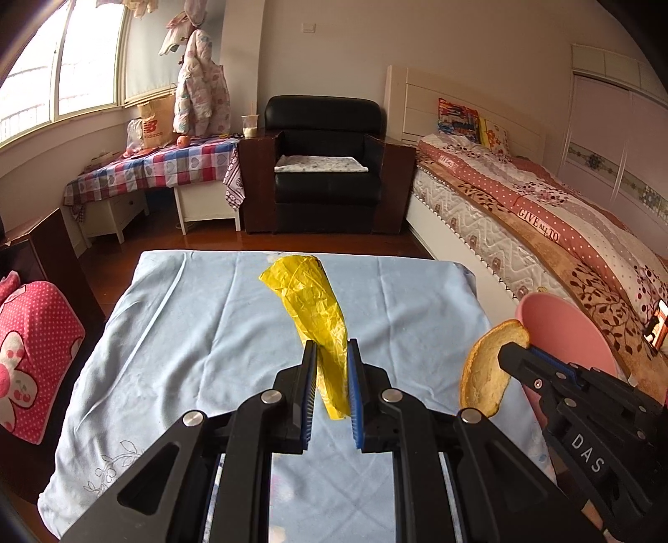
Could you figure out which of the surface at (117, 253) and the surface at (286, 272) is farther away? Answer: The surface at (117, 253)
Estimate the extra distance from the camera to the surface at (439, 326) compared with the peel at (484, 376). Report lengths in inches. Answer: 6.5 inches
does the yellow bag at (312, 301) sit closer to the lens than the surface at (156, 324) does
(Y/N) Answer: Y
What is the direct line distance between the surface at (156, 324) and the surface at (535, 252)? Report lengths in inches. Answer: 34.4 inches
